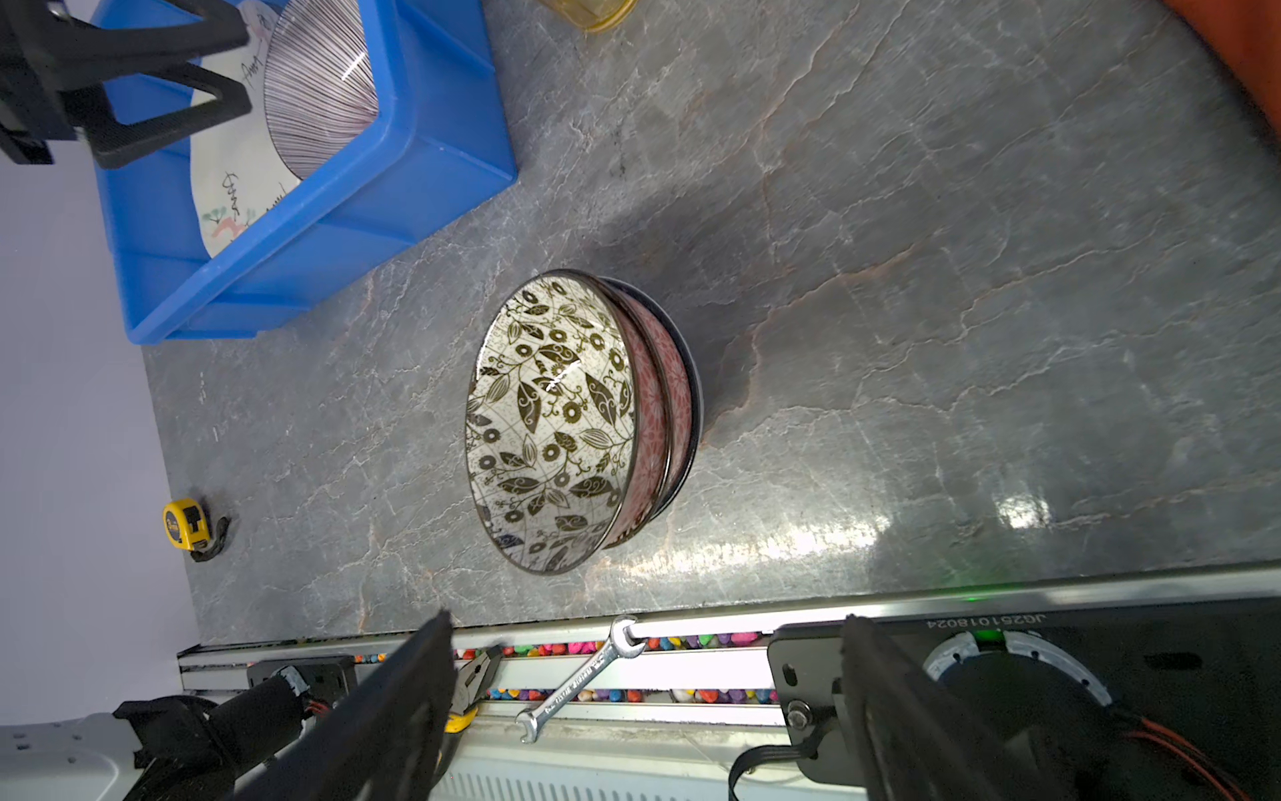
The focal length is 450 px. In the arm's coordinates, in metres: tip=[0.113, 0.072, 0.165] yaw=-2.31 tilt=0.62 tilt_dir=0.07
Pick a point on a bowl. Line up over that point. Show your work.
Bowl: pixel (567, 438)
Going straight down, the gripper lands at: (780, 474)
Gap right in the picture ≈ -0.103 m
Gap up in the picture ≈ 0.016 m
Picture right, in the arm's axes = (cos(yaw), sin(yaw)) = (cos(-2.31), sin(-2.31)) = (-0.674, -0.739)
Picture up, in the arm's axes = (-sin(yaw), cos(yaw)) = (0.739, -0.674)
Move = gap right × picture right + gap up × picture up = -0.103 × (-0.674, -0.739) + 0.016 × (0.739, -0.674) = (0.081, 0.065) m
Target = tip + move = (0.113, 0.072) + (0.081, 0.065) = (0.194, 0.137) m
Length of the move = √(0.081² + 0.065²) = 0.104 m
Already lined up (within 0.02 m)? 0.104 ≥ 0.02, so no
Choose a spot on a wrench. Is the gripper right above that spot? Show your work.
Wrench: pixel (620, 646)
Going straight down, the gripper lands at: (780, 474)
Gap right in the picture ≈ -0.096 m
Gap up in the picture ≈ -0.113 m
Picture right, in the arm's axes = (cos(yaw), sin(yaw)) = (cos(-2.31), sin(-2.31)) = (-0.674, -0.739)
Picture up, in the arm's axes = (-sin(yaw), cos(yaw)) = (0.739, -0.674)
Move = gap right × picture right + gap up × picture up = -0.096 × (-0.674, -0.739) + (-0.113) × (0.739, -0.674) = (-0.019, 0.147) m
Target = tip + move = (0.113, 0.072) + (-0.019, 0.147) = (0.094, 0.219) m
Length of the move = √((-0.019)² + 0.147²) = 0.148 m
Lined up (within 0.02 m)? 0.148 ≥ 0.02, so no
